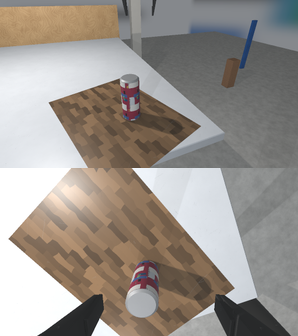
Compute the depth of the can seen at x=144, y=290 in camera coordinates. (in centimetres) Number only.
28.1

Compute the depth of point x=2, y=311 in camera coordinates. (in centimetres) Number only.
46.7

Compute the depth of point x=38, y=253 in camera coordinates. (in centimetres) Number only.
41.3

Compute the depth of point x=258, y=212 in camera coordinates. (in centimetres) Number only.
112.3

Compute the depth of point x=33, y=292 in camera coordinates. (in centimetres) Number only.
44.6

Compute the depth of point x=293, y=298 in camera coordinates. (in centimetres) Number only.
129.4

